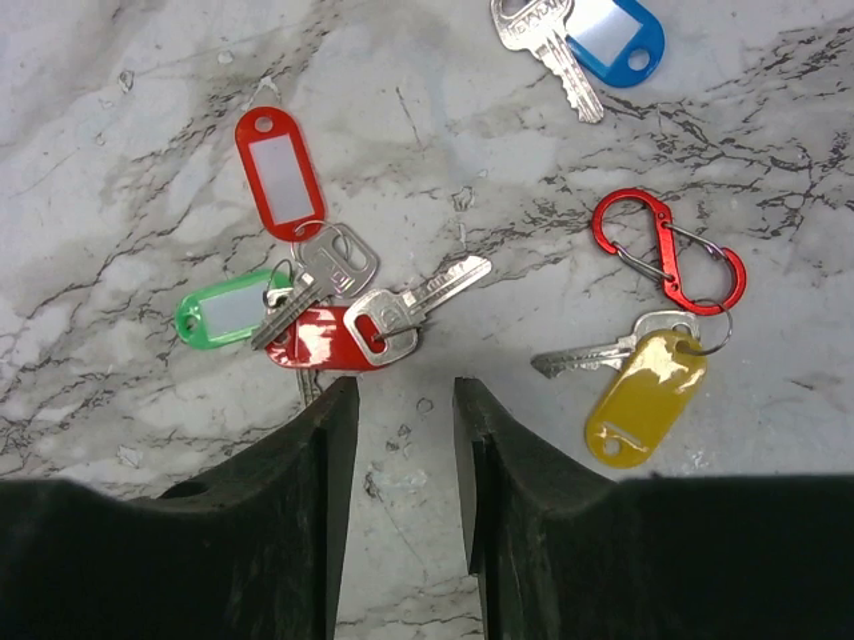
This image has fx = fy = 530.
Question: Tap the red tag located at (x=271, y=146) on its side nearest the yellow-tagged key located at (x=659, y=379). Does it scoot right or left as the camera sees it? Return JSON.
Answer: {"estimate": "left"}

Question: When the yellow-tagged key located at (x=659, y=379) is pulled away from the red tag located at (x=271, y=146), which side of the yellow-tagged key located at (x=659, y=379) goes first, right or left? Return JSON.
Answer: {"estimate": "right"}

Question: From the camera's view, does the red clip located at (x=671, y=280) add to the count of things on the gripper's left side? Return JSON.
Answer: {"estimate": "no"}

Question: In which direction, left or right, would the red clip travel across the frame if it were brought toward the middle? Return JSON.
Answer: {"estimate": "left"}

